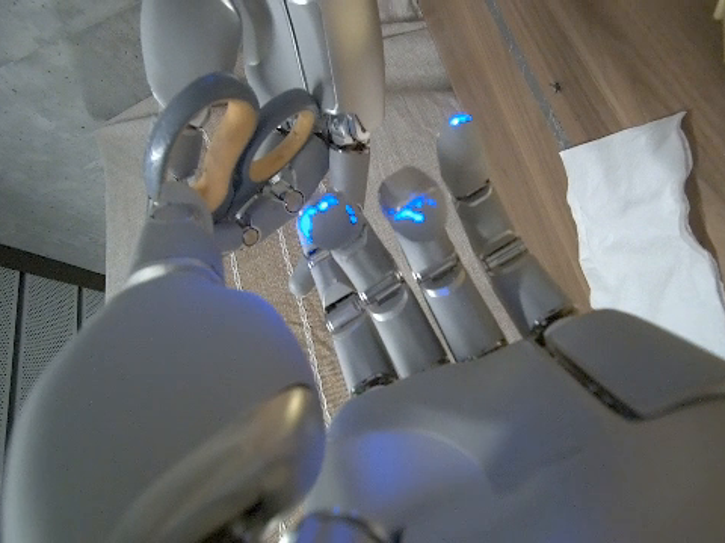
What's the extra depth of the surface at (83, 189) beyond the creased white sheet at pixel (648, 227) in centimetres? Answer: around 91.7 cm
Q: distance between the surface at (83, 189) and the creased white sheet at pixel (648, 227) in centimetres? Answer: around 143.8 cm
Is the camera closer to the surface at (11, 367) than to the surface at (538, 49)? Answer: no
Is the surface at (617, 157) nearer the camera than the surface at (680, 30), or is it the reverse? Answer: the surface at (680, 30)
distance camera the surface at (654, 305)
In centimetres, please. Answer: around 23.9 cm
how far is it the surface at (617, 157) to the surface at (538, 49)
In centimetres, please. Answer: around 14.1 cm
